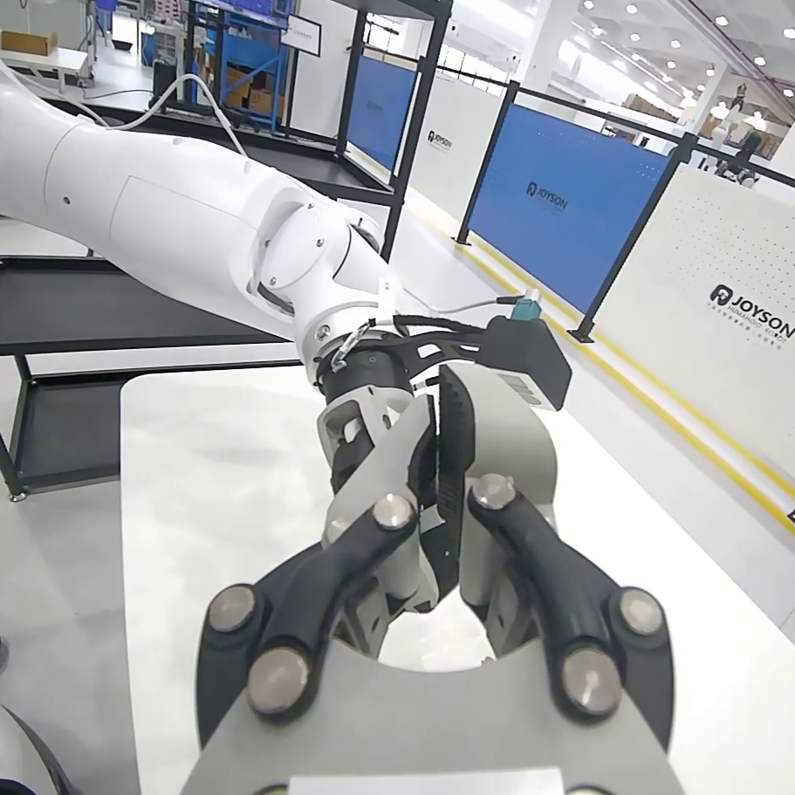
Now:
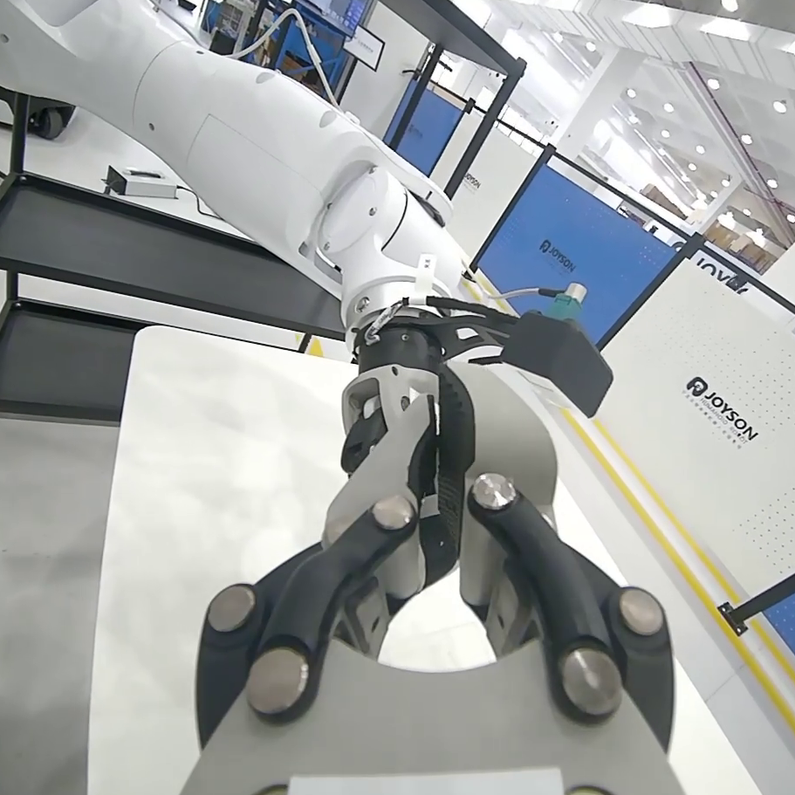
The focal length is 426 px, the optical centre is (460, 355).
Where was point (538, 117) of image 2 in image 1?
[498, 56]
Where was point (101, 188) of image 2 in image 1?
[83, 250]
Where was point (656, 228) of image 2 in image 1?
[647, 139]
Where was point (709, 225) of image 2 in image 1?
[703, 121]
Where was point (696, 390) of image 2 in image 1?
[722, 299]
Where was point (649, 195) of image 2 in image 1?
[633, 106]
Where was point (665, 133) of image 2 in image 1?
[635, 37]
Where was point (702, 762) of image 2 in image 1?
[788, 685]
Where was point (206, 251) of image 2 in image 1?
hidden
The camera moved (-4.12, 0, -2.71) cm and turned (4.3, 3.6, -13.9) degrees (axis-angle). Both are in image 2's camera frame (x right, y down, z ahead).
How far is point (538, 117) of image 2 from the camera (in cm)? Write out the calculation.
Match in image 1: (498, 56)
Lens distortion: small
With the camera's turn undone = (498, 56) rotated by (-4.3, -3.6, 13.9) degrees = (533, 117)
Parallax in x = 533 − 538 = -5 px, too small to triangulate
Depth by eye ≈ 449.1 cm
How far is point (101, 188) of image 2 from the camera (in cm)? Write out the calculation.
Match in image 1: (83, 250)
Lens distortion: too large to triangulate
Depth by eye ≈ 124.6 cm
